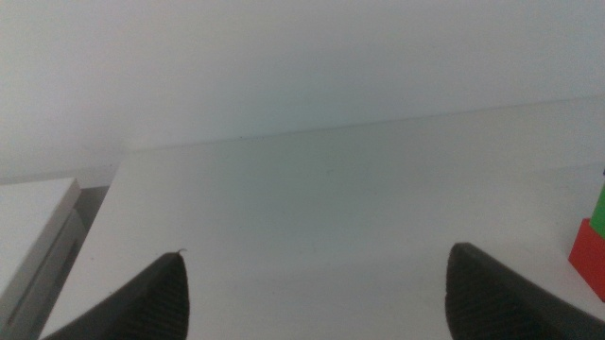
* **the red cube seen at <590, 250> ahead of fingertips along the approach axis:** 21.2 centimetres.
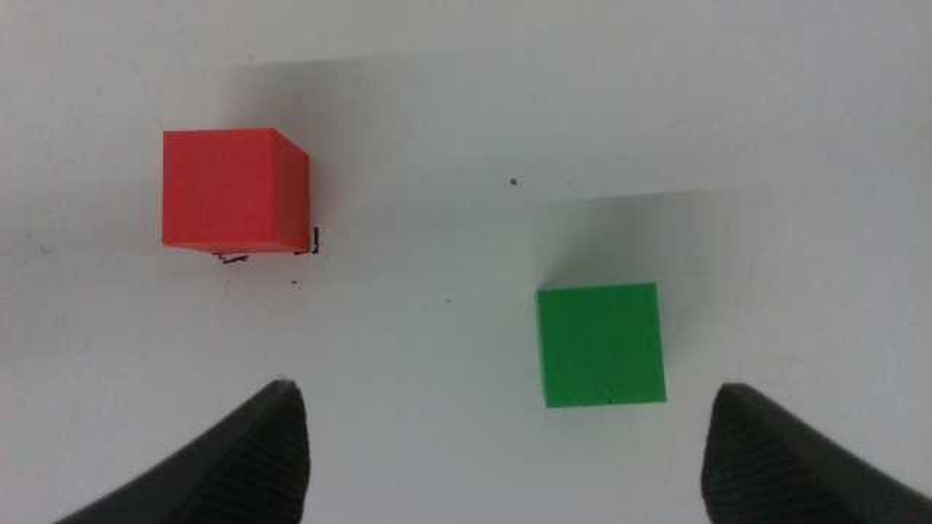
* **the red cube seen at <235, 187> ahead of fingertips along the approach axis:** 16.0 centimetres.
